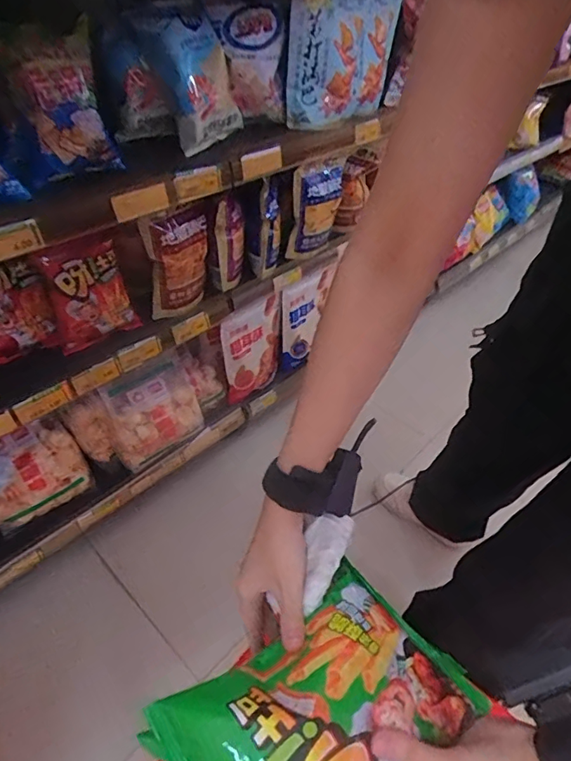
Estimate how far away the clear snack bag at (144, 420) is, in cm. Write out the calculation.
Opposite edges: (112, 437), (195, 392)
Real size: about 19.3 cm
Apparent size = sqrt((195 - 112)^2 + (437 - 392)^2) = 94 px
Focal length: about 470 px
Depth = focal length * real size / apparent size = 470 * 19.3 / 94 = 96.5 cm
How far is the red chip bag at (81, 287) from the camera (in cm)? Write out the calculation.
Opposite edges: (67, 241), (101, 340)
Real size: about 17.2 cm
Apparent size = sqrt((101 - 67)^2 + (340 - 241)^2) = 105 px
Depth = focal length * real size / apparent size = 470 * 17.2 / 105 = 77.0 cm
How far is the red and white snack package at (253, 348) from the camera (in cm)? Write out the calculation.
Opposite edges: (278, 292), (230, 403)
Real size: about 27.7 cm
Apparent size = sqrt((278 - 230)^2 + (403 - 292)^2) = 121 px
Depth = focal length * real size / apparent size = 470 * 27.7 / 121 = 107.6 cm
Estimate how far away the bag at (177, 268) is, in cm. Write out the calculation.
Opposite edges: (170, 213), (186, 314)
Real size: about 18.2 cm
Apparent size = sqrt((186 - 170)^2 + (314 - 213)^2) = 102 px
Depth = focal length * real size / apparent size = 470 * 18.2 / 102 = 83.9 cm
